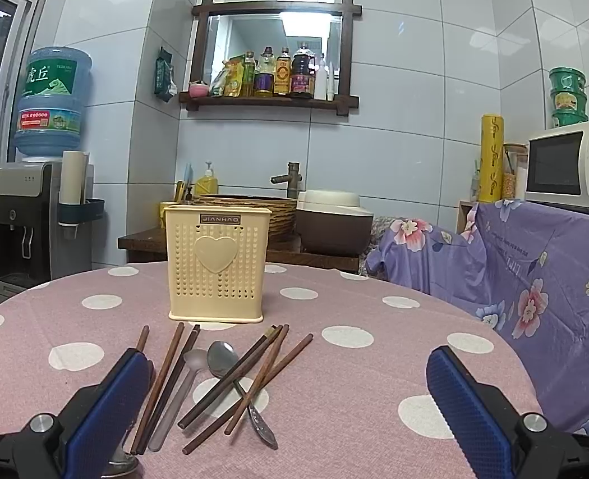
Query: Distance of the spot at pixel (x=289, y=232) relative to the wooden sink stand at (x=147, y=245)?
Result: 477 mm
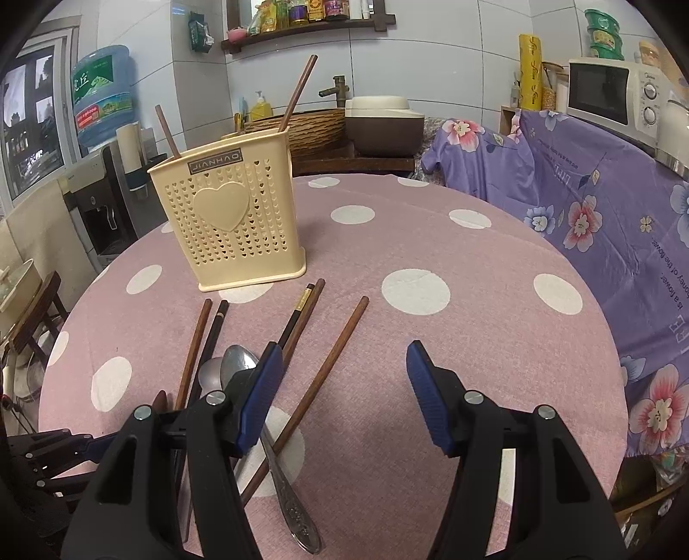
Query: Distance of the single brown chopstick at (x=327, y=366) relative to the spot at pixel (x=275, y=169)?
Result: 169 mm
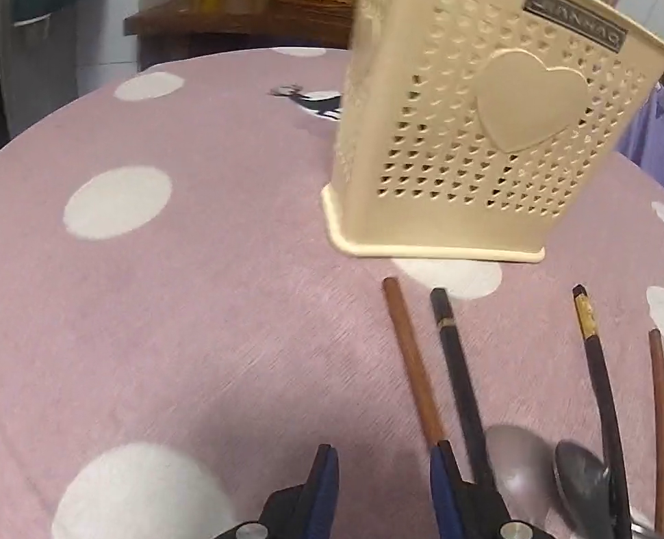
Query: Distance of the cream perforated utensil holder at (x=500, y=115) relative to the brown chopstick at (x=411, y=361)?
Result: 111 mm
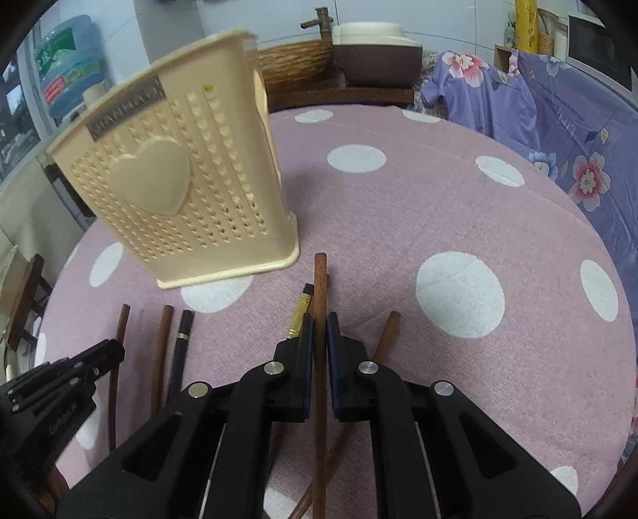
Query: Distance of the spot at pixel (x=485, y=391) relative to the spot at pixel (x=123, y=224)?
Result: 250 mm
